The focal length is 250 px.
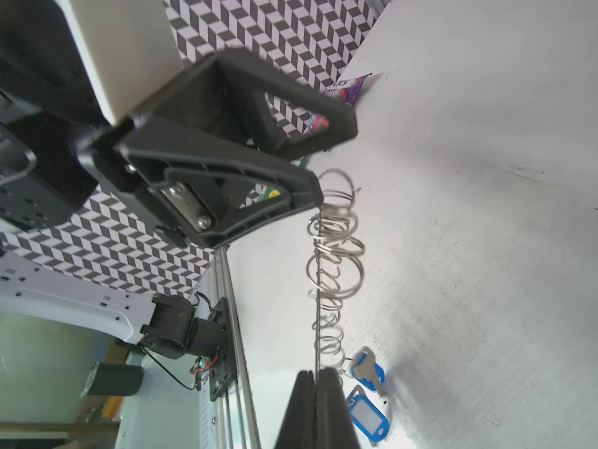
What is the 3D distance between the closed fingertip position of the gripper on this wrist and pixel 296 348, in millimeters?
251

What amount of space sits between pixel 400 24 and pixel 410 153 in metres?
0.316

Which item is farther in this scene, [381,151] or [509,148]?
[381,151]

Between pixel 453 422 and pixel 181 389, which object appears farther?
pixel 181 389

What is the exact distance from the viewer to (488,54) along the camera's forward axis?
30.0 cm

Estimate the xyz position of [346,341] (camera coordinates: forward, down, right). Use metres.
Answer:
(0.274, 0.122, 0.054)

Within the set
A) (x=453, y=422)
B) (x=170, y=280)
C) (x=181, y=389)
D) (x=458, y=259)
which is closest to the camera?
(x=453, y=422)

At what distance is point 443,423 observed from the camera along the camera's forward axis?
182 millimetres

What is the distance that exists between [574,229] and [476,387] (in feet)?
0.419

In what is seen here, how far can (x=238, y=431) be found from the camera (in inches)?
13.33

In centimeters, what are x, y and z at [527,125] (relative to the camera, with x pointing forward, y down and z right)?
(23.2, -8.6, 21.1)

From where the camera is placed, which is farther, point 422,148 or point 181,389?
point 181,389

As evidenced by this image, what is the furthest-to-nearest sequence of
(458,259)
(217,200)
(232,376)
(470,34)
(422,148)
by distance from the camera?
(232,376), (470,34), (422,148), (458,259), (217,200)

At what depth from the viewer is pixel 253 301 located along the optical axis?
17.54 inches

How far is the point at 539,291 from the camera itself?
17.4 cm

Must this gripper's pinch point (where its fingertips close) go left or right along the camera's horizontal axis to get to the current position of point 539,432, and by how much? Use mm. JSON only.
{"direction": "right", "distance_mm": 146}

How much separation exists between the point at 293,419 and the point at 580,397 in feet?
0.620

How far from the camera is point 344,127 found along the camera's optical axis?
128mm

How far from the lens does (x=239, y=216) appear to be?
136 millimetres

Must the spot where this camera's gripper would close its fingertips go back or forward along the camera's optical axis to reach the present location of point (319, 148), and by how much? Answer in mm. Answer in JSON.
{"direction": "forward", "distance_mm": 51}

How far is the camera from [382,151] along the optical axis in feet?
1.195

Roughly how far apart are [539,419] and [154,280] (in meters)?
0.769

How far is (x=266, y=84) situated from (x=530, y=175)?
229mm

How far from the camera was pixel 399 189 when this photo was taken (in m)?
0.311

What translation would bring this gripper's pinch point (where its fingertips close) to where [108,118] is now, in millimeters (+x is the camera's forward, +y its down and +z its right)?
(30, -102, -93)

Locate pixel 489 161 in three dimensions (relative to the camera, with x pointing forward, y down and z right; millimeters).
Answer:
(243, -57, 185)

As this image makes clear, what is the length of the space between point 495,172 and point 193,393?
0.573m
